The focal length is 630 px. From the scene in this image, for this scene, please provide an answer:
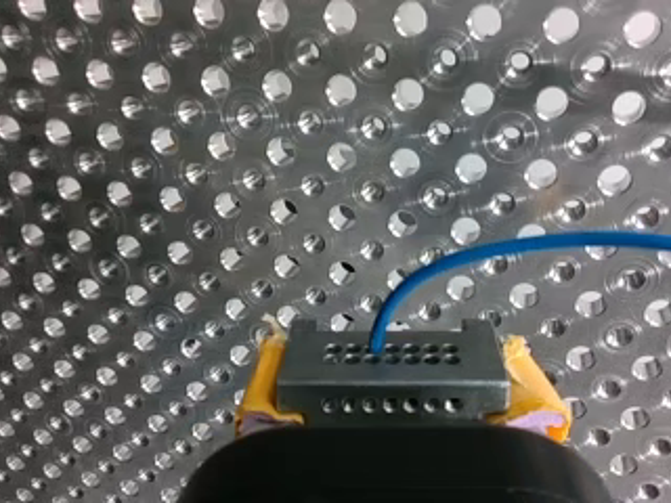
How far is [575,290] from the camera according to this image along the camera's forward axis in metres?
0.191

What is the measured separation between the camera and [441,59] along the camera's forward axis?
0.176 metres

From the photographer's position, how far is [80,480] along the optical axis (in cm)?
29.7

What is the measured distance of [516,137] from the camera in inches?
7.02

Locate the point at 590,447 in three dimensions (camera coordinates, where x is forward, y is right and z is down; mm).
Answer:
(211, 88, 68)

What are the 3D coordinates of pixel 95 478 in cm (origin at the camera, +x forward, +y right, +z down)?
(29.7, -11.0, 10.5)

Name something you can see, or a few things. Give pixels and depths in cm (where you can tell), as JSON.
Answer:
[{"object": "small dark block", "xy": [395, 363]}, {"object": "perforated tabletop", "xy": [91, 158], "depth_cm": 22.4}, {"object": "blue cable", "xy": [602, 244]}]

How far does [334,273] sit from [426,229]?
36 mm

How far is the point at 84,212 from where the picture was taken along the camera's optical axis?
0.768ft

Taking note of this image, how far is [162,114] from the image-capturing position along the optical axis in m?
0.209

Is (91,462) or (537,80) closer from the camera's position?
(537,80)

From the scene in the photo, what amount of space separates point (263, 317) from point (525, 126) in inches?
4.44

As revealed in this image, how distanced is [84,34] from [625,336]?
194 millimetres

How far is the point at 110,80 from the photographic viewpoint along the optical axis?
0.210 meters

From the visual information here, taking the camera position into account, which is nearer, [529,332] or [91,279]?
[529,332]

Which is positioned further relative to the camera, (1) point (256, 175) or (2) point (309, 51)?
(1) point (256, 175)

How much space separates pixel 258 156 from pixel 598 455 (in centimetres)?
15.3

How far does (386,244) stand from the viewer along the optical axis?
204 millimetres
